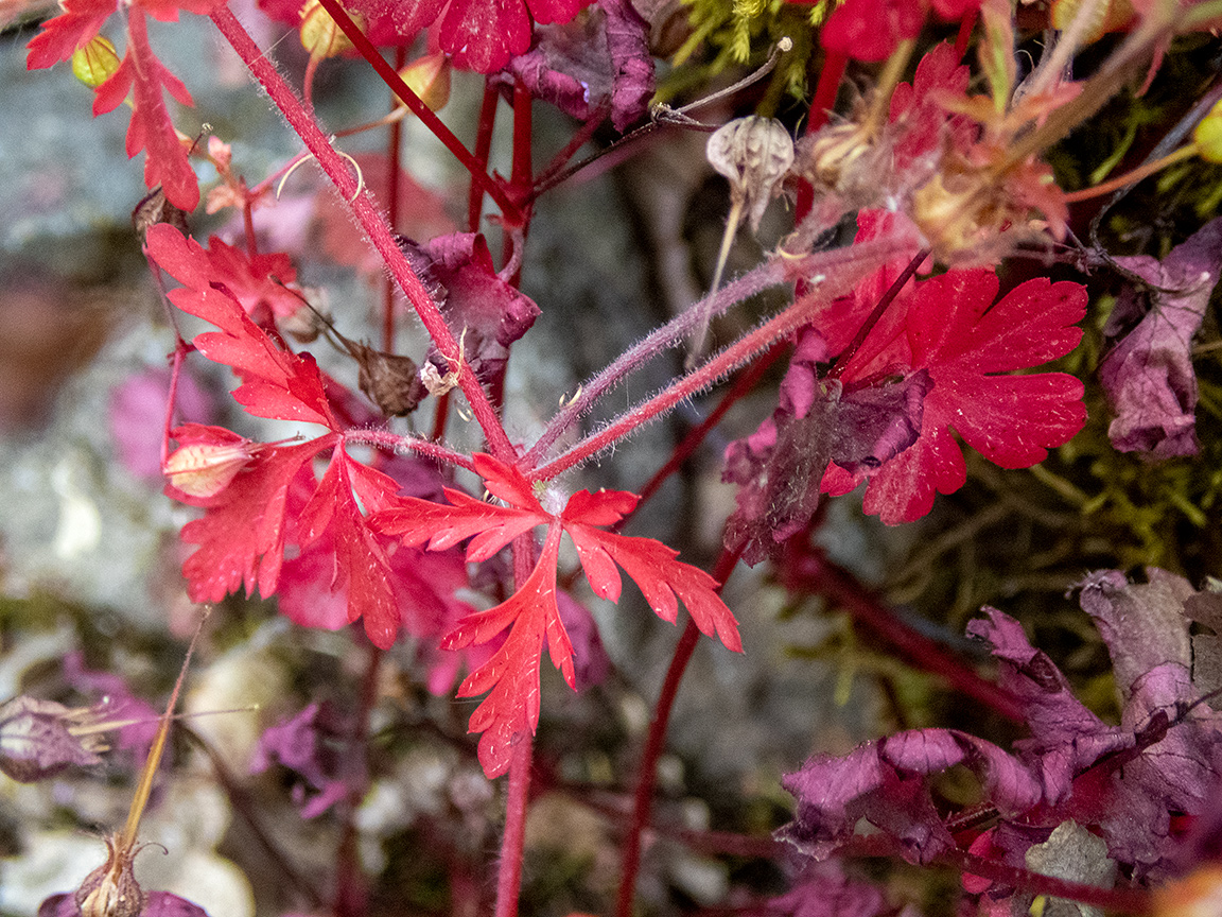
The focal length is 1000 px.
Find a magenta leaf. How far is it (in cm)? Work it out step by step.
Location: (975, 383)
Edges: (880, 515), (1051, 282)
Size in pixels = √((1051 − 880)² + (515 − 282)²) = 289 px
Physical size ≈ 2.7 cm
Depth = focal length × physical size / size in pixels = 1000 × 2.7 / 289 = 9.3 cm
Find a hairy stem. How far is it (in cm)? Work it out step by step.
Location: (746, 287)
Edges: (522, 463), (903, 242)
Size in pixels = √((903 − 522)² + (463 − 242)²) = 440 px
Physical size ≈ 3.6 cm
Depth = focal length × physical size / size in pixels = 1000 × 3.6 / 440 = 8.2 cm
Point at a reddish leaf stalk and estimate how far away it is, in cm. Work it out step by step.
Location: (364, 219)
Edges: (225, 6), (515, 453)
Size in pixels = √((515 − 225)² + (453 − 6)²) = 533 px
Physical size ≈ 4.8 cm
Depth = focal length × physical size / size in pixels = 1000 × 4.8 / 533 = 9.0 cm
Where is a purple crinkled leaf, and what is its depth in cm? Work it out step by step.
Location: (898, 790)
Edges: (781, 831), (1028, 771)
Size in pixels = √((1028 − 781)² + (831 − 771)²) = 254 px
Physical size ≈ 2.3 cm
Depth = focal length × physical size / size in pixels = 1000 × 2.3 / 254 = 9.1 cm
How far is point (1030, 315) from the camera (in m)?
0.09
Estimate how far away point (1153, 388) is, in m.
0.10
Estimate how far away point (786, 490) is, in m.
0.09
